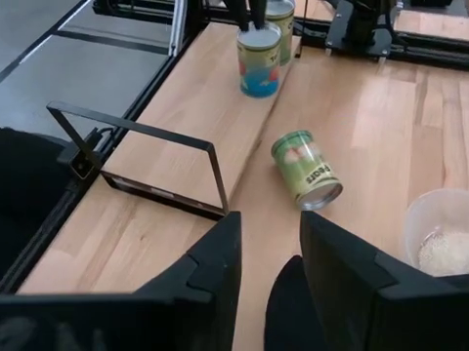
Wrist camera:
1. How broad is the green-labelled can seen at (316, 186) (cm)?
5.9 centimeters
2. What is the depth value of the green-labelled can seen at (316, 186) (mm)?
411 millimeters
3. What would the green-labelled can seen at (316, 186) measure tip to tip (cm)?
11.7 centimeters
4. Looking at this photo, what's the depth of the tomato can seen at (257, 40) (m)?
0.455 meters
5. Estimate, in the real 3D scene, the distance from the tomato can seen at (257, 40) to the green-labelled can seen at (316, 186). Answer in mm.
227 millimeters
